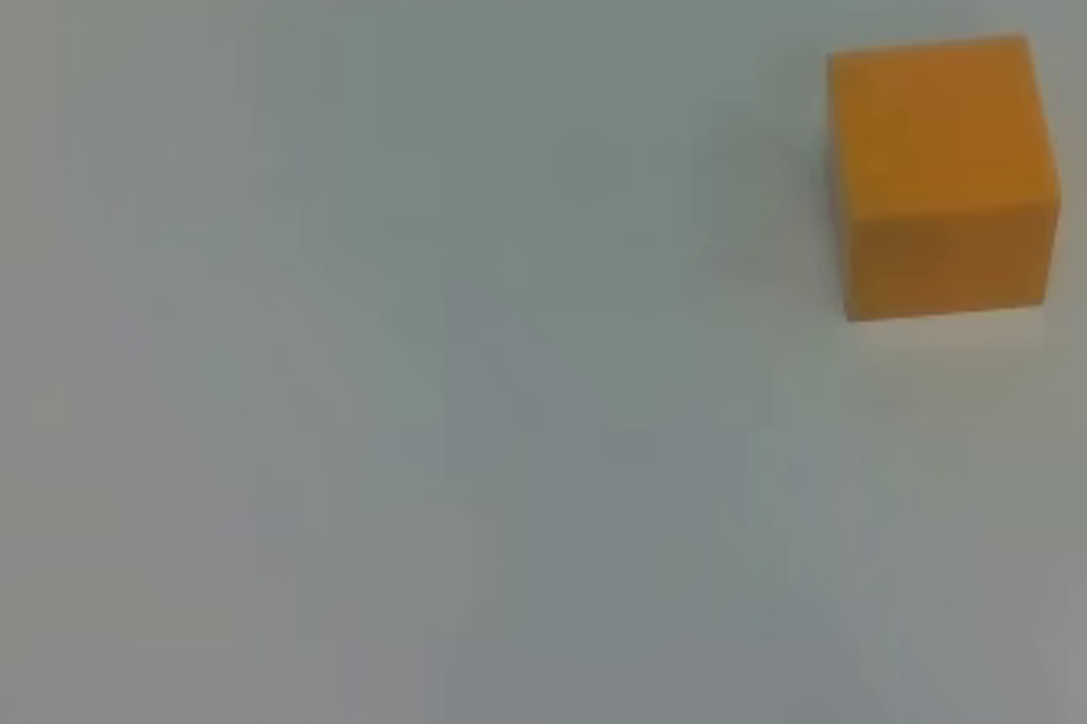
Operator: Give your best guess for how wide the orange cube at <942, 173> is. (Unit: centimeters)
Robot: 4.0
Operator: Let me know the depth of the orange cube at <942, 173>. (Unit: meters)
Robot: 0.362
